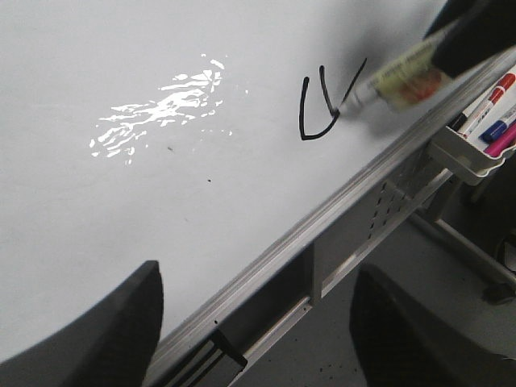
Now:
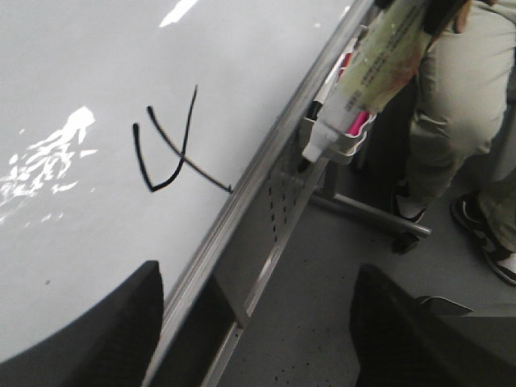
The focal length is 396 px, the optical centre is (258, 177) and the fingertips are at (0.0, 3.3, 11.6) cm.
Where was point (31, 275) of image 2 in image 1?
[199, 170]
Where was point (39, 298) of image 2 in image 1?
[200, 189]
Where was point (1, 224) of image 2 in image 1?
[190, 122]
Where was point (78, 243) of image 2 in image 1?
[237, 160]
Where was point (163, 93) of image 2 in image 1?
[336, 58]
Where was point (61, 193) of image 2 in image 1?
[238, 116]
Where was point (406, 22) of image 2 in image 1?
out of view
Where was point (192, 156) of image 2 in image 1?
[343, 120]
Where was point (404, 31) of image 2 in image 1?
out of view
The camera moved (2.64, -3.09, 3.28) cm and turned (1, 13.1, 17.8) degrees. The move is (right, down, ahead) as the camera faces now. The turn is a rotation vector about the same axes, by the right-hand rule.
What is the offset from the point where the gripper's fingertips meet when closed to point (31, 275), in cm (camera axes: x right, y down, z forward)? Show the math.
Match in image 1: (199, 170)
Lens distortion: small
Corrected for the turn = (199, 170) rotated by (-1, -13.1, -17.8) degrees = (105, 211)
Shift in x = 105 - 31 = 74 px
Pixels from centre = 105 - 258 = -153 px
Depth = (focal length * move right - pixels from centre * move ahead) / shift = (396 * 2.64 - (-153) * 3.28) / 74 = (1045.44 - (-501.84)) / 74 = 1547.28 / 74 = 20.9 cm
Right of the camera = (x - centre x) * depth / focal length = (31 - 258) * 20.9 / 396 = -12.0 cm
Down from the camera = (y - centre y) * depth / focal length = (275 - 177) * 20.9 / 396 = 5.2 cm
Offset = (right, down, depth) - fingertips = (-12.0, 5.2, 20.9) - (0.0, 3.3, 11.6) = (-12.0, 1.9, 9.3) cm
Would the fingertips close on that exact spot? no
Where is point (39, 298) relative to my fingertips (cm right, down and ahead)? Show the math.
Match in image 1: (200, 189)
Lens distortion: small
Corrected for the turn = (200, 189) rotated by (-1, -13.1, -17.8) degrees = (112, 230)
Shift in x = 112 - 39 = 73 px
Pixels from centre = 112 - 258 = -146 px
Depth = (focal length * move right - pixels from centre * move ahead) / shift = (396 * 2.64 - (-146) * 3.28) / 73 = (1045.44 - (-478.88)) / 73 = 1524.32 / 73 = 20.9 cm
Right of the camera: about -11.4 cm
Down from the camera: about 6.3 cm
Offset = (right, down, depth) - fingertips = (-11.4, 6.3, 20.9) - (0.0, 3.3, 11.6) = (-11.4, 3.0, 9.3) cm
Would the fingertips close on that exact spot? no
